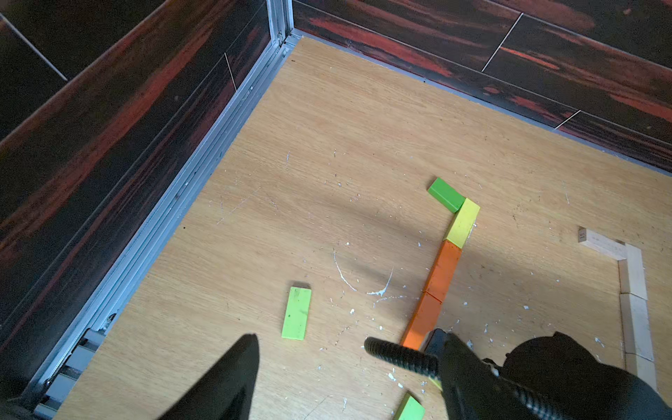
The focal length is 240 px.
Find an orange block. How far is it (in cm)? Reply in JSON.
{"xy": [449, 254], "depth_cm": 37.9}
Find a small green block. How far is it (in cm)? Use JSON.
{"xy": [442, 191], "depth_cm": 41.8}
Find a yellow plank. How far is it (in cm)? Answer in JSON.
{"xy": [465, 216], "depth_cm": 40.8}
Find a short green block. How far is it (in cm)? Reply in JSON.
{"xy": [299, 295], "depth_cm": 32.6}
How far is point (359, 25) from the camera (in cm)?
51.9
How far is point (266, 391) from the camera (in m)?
0.295
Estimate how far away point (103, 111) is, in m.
0.271
